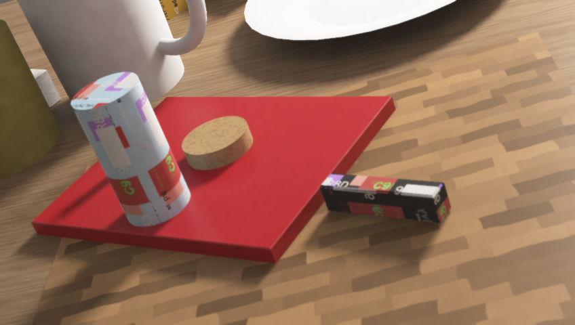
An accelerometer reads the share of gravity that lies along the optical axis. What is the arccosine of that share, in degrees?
61
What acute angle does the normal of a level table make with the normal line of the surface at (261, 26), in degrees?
13
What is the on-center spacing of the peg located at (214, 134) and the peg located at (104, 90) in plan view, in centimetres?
4.7
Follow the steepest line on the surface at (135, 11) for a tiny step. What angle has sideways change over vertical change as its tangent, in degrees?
2
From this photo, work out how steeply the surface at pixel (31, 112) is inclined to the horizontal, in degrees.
90
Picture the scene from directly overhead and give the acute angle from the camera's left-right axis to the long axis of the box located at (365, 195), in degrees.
33
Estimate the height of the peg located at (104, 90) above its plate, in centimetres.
6.4
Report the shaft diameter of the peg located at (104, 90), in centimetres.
3.2
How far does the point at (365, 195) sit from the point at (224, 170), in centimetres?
9.0
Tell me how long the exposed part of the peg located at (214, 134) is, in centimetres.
0.9
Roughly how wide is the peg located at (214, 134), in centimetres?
3.5
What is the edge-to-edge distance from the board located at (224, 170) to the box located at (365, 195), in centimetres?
0.6
